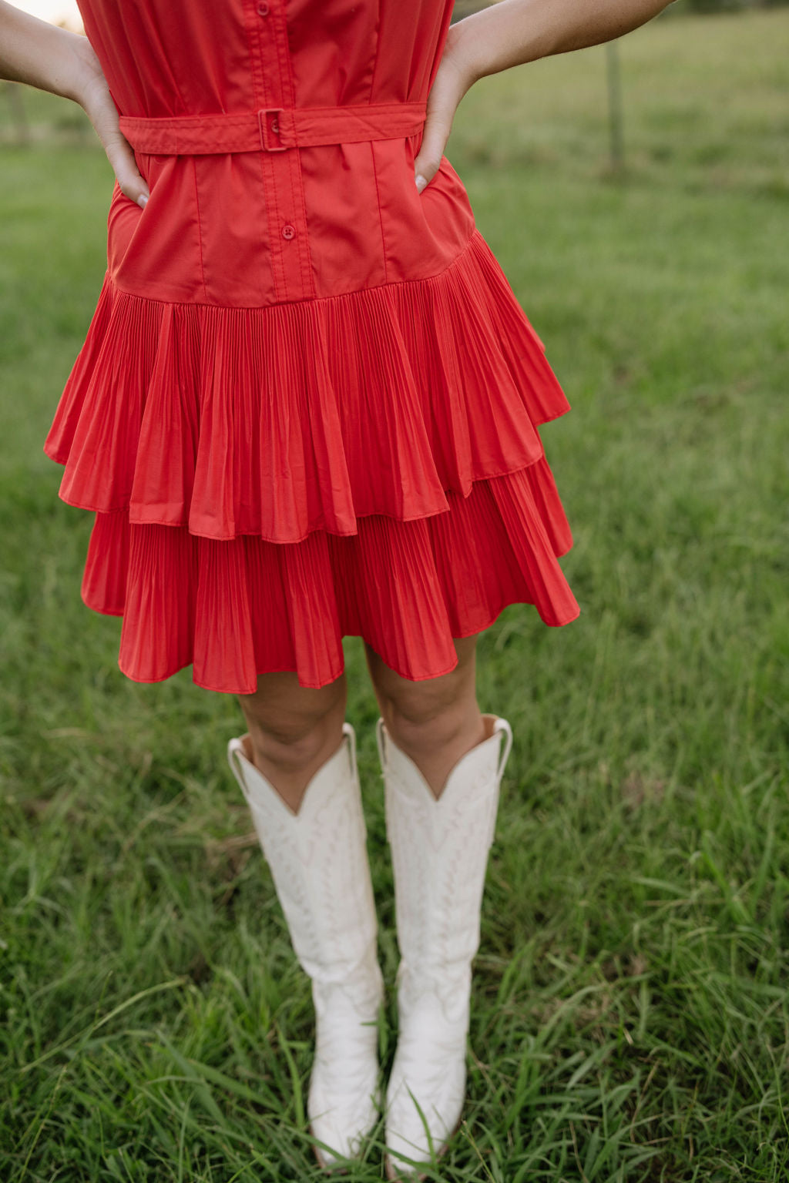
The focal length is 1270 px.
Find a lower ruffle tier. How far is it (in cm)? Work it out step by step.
Location: (330, 588)
Edges: (88, 606), (568, 549)
Size in pixels = sqrt((568 - 88)^2 + (606 - 549)^2) = 483 px
Physical size ≈ 46.2 cm
Depth = focal length * physical size / size in pixels = 1270 * 46.2 / 483 = 121.5 cm
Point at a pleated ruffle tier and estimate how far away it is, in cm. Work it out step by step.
Location: (313, 476)
Edges: (68, 499), (541, 452)
Size in pixels = sqrt((541 - 68)^2 + (499 - 452)^2) = 475 px
Physical size ≈ 44.5 cm
Depth = focal length * physical size / size in pixels = 1270 * 44.5 / 475 = 119.0 cm
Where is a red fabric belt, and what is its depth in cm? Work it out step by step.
Location: (273, 128)
Edges: (127, 137), (422, 118)
Size in pixels = sqrt((422 - 127)^2 + (137 - 118)^2) = 296 px
Physical size ≈ 25.2 cm
Depth = focal length * physical size / size in pixels = 1270 * 25.2 / 296 = 108.1 cm
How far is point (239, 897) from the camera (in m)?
1.691
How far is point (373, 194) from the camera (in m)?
1.097
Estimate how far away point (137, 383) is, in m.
1.171
